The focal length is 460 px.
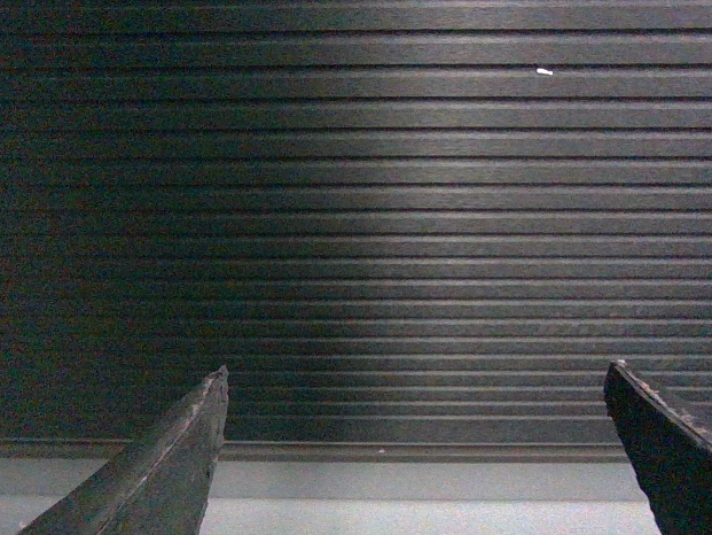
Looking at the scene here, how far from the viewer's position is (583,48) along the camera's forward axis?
0.332 meters

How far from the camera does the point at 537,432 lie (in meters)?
0.503

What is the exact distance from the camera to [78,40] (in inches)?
13.62

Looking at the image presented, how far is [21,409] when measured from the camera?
0.515 metres

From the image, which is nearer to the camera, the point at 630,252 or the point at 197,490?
the point at 197,490

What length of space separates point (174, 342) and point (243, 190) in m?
0.182

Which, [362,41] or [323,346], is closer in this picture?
[362,41]

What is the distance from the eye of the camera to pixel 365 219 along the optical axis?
39.6 centimetres

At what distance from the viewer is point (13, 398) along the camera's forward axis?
0.510 m

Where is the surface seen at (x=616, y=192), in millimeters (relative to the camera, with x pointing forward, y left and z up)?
(377, -216, 62)

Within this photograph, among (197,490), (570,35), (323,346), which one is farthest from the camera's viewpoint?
(323,346)

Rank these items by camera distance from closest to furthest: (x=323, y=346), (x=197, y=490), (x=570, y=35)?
(x=197, y=490) < (x=570, y=35) < (x=323, y=346)

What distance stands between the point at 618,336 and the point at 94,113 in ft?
1.661

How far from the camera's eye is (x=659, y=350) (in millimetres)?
448

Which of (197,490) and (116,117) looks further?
(116,117)

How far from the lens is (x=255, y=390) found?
0.495m

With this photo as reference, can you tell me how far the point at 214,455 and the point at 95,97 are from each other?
0.361 metres

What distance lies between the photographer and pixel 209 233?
1.343 feet

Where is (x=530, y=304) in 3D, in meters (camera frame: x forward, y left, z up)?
(0.434, -0.166, -0.036)

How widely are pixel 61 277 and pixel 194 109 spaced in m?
0.213

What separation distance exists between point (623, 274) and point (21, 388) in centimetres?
62.5

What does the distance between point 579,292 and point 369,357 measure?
0.212 meters

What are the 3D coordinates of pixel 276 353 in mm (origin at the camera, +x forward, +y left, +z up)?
(471, 81, -87)
